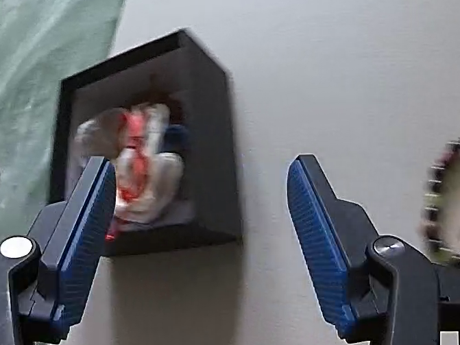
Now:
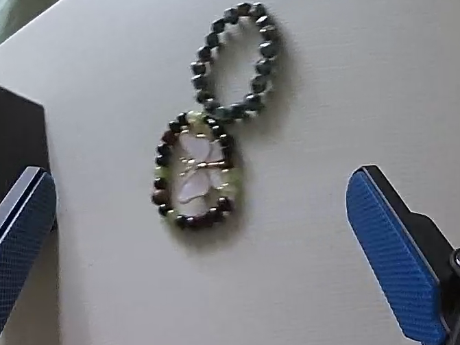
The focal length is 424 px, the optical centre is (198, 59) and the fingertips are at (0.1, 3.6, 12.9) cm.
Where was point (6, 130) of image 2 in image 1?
[202, 98]
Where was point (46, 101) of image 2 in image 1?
[233, 66]
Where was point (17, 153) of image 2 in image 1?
[209, 128]
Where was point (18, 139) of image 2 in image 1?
[208, 111]
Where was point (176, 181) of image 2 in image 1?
[455, 214]
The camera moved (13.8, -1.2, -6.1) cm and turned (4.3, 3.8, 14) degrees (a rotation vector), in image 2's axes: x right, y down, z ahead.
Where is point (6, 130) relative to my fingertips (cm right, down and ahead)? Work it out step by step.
Match in image 1: (202, 98)
Lens distortion: too large to triangulate
Depth: about 28.9 cm
Right of the camera: about -14.3 cm
Down from the camera: about 5.3 cm
Offset = (right, down, depth) - fingertips = (-14.3, 5.3, 28.9) - (0.1, 3.6, 12.9) = (-14.4, 1.7, 16.0) cm
If I closed now, would that point be between the fingertips? no
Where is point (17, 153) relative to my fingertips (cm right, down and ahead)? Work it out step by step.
Match in image 1: (209, 128)
Lens distortion: too large to triangulate
Depth: about 28.6 cm
Right of the camera: about -13.3 cm
Down from the camera: about 6.9 cm
Offset = (right, down, depth) - fingertips = (-13.3, 6.9, 28.6) - (0.1, 3.6, 12.9) = (-13.4, 3.3, 15.7) cm
If I closed now, would that point be between the fingertips? no
